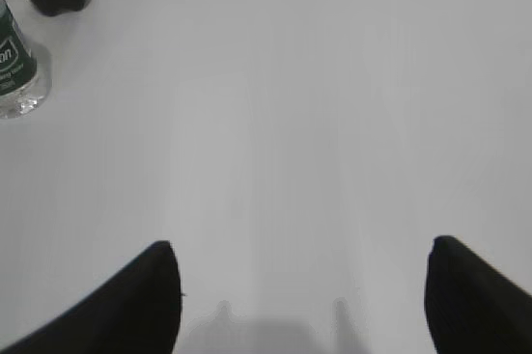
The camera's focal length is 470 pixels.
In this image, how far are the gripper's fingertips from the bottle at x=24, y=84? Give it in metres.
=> 0.299 metres
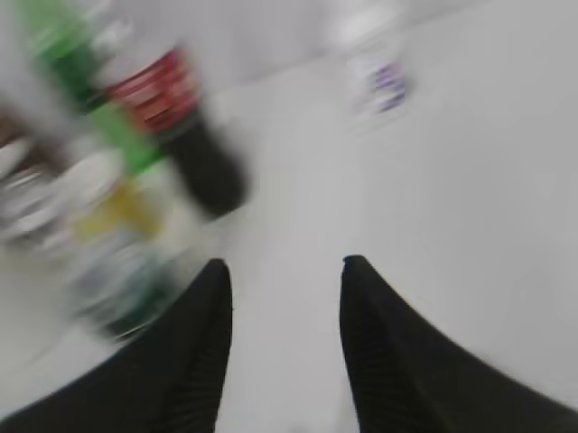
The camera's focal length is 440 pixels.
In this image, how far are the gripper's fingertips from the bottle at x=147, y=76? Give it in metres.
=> 0.226 metres
